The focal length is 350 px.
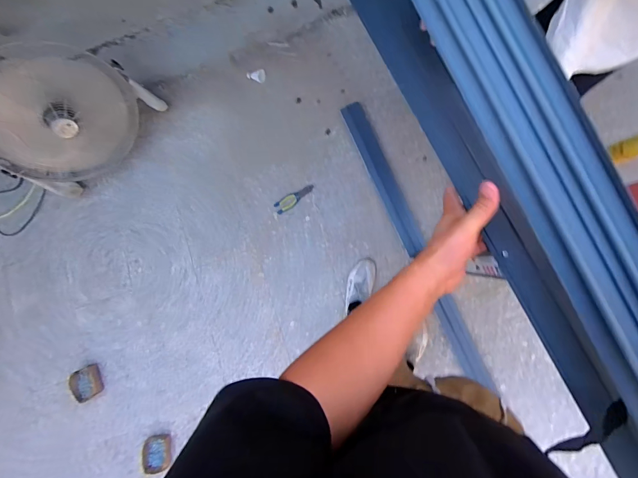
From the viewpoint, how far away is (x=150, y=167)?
1.62m

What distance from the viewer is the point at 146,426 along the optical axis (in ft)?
4.96

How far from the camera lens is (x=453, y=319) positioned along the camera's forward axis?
1346 mm

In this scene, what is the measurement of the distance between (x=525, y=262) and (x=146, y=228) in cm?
151.1

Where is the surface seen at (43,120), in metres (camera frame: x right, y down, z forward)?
(-1.040, -0.450, 1.325)

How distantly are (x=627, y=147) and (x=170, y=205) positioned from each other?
5.374ft

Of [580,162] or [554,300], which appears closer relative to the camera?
[580,162]

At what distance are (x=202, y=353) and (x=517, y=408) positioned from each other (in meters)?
1.28

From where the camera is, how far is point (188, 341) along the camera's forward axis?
151.4 centimetres

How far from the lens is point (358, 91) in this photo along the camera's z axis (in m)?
1.51

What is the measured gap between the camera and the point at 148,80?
1582 millimetres

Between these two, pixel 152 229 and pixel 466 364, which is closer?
pixel 466 364

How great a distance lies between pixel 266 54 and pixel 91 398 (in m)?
1.70

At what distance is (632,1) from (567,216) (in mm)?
416

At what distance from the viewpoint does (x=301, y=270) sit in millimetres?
1483

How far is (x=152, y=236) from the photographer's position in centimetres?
156.1

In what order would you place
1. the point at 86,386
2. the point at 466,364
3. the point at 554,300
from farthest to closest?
the point at 86,386
the point at 466,364
the point at 554,300

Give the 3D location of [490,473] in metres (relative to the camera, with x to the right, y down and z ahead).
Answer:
(0.140, 0.190, 0.285)

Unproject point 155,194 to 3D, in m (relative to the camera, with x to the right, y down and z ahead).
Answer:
(-0.749, -0.204, 1.609)

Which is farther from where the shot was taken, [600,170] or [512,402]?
[512,402]

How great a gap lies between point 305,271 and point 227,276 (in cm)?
33.6

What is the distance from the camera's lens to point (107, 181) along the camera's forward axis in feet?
5.16

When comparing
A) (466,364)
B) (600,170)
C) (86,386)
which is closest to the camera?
(600,170)
